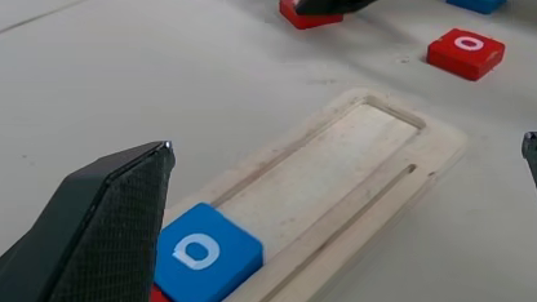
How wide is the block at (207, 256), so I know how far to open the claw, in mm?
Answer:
Somewhere near 29 millimeters.
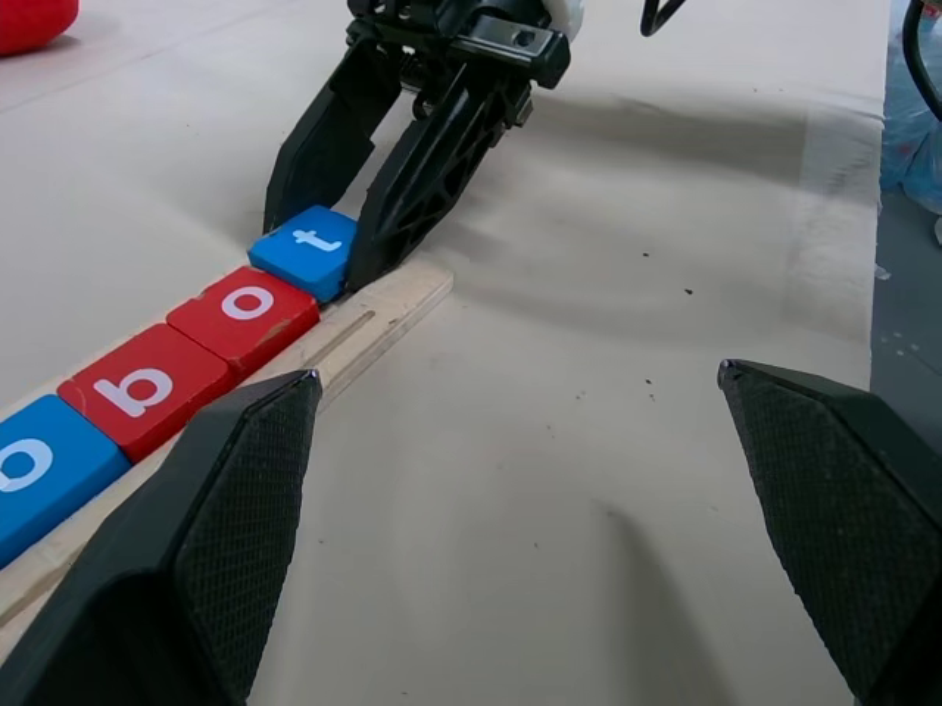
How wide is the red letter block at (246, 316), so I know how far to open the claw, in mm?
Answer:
Somewhere near 30 millimeters.
